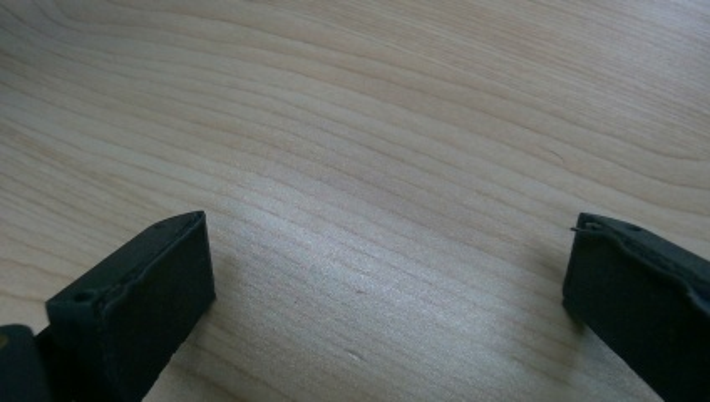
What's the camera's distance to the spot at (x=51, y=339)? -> The camera is 5.5 centimetres from the spot at (x=51, y=339).
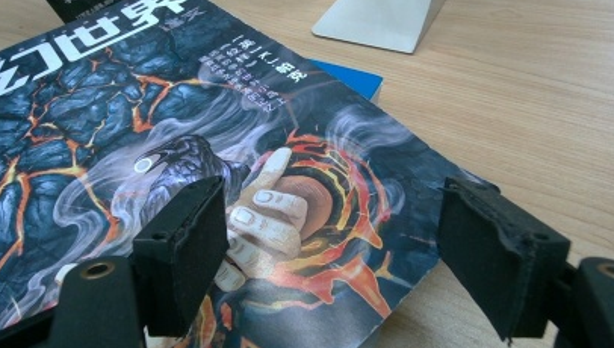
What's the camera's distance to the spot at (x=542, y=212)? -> The camera is 15.2 centimetres from the spot at (x=542, y=212).
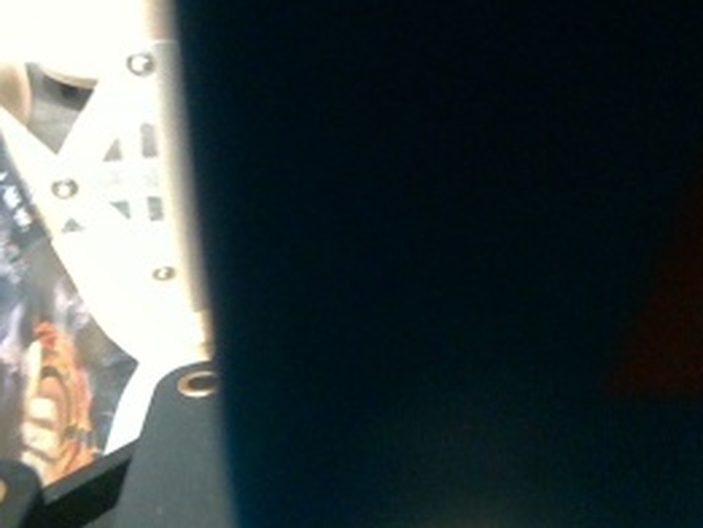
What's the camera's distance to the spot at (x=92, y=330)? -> The camera is 25.5 centimetres from the spot at (x=92, y=330).
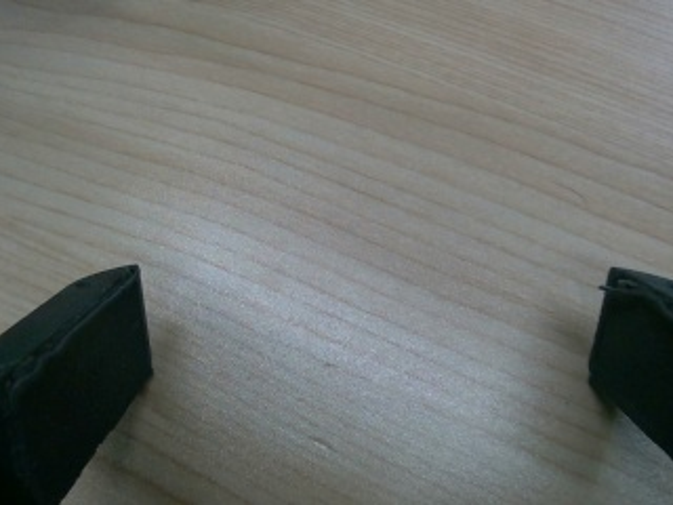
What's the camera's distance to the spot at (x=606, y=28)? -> The camera is 13.9 centimetres from the spot at (x=606, y=28).
